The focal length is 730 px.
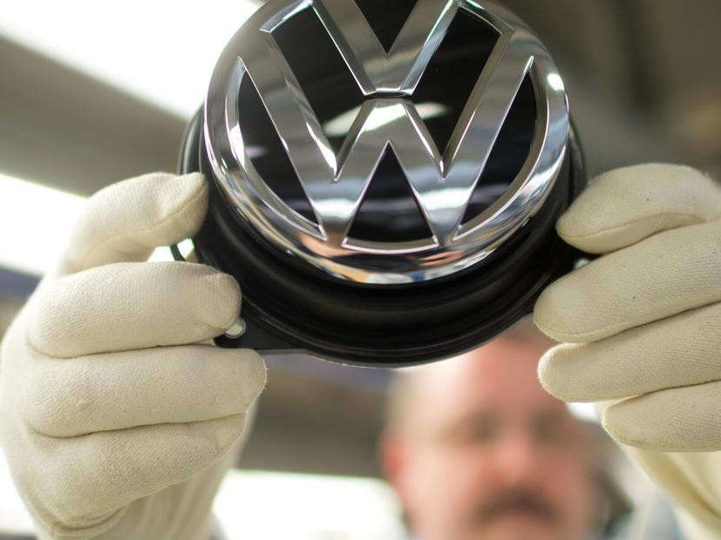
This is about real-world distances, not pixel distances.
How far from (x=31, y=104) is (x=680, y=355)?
5.93ft

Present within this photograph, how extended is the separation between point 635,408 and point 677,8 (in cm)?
228

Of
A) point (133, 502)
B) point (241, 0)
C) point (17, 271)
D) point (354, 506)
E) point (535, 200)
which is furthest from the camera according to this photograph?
point (354, 506)

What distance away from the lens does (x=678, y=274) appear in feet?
1.81

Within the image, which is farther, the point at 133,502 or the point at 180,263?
the point at 133,502

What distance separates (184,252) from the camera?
0.59 m

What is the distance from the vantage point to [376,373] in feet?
9.60

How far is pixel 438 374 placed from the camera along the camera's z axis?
1.98m

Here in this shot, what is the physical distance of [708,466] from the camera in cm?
71

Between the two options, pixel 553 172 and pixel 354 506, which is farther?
pixel 354 506

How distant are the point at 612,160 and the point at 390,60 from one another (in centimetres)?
149

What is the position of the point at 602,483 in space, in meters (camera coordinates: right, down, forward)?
(1.79, 1.58, 5.30)

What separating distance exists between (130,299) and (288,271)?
13cm

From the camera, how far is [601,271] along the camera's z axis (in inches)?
21.6

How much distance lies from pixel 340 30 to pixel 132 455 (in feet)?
1.16

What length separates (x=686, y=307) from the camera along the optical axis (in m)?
0.57

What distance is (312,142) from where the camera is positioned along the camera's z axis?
1.56 ft

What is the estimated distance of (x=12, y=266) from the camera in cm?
155

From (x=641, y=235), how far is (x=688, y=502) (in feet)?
1.13

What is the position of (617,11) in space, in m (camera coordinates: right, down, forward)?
(0.84, -0.84, 2.35)

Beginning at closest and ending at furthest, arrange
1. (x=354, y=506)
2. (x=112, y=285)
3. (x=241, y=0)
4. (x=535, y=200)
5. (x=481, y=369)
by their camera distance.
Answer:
(x=535, y=200)
(x=112, y=285)
(x=241, y=0)
(x=481, y=369)
(x=354, y=506)

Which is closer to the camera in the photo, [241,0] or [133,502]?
[133,502]

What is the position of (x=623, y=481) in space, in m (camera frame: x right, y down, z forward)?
(1.28, 1.02, 3.47)
